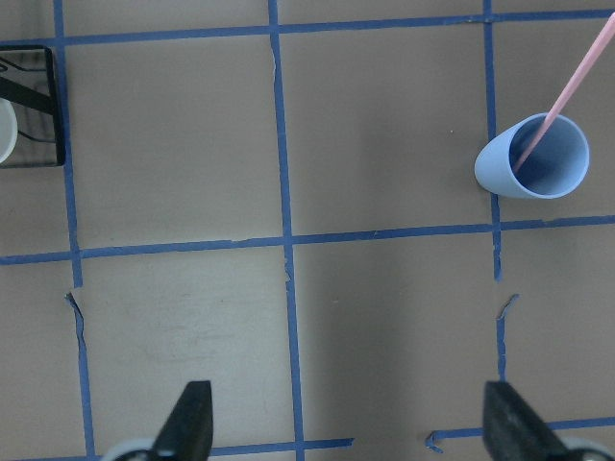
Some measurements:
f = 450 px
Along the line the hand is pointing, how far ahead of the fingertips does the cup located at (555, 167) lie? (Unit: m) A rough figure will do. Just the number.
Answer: 0.31
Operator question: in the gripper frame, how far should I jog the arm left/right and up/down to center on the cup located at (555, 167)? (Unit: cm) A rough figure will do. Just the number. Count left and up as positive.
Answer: [-24, 9]
